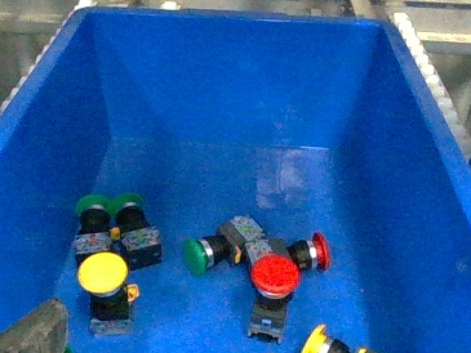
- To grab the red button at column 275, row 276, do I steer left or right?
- Hmm, right.
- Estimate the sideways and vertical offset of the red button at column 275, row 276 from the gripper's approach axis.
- The gripper should go 0.031 m to the right and 0.196 m down.
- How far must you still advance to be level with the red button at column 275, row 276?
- Still 0.273 m.
